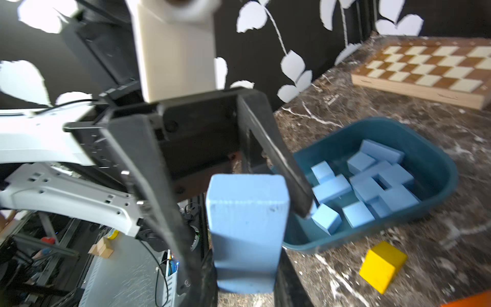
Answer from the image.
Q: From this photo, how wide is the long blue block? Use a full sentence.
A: For the long blue block, the width is 28 millimeters.
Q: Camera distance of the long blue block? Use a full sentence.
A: From the lens, the long blue block is about 65 millimeters away.
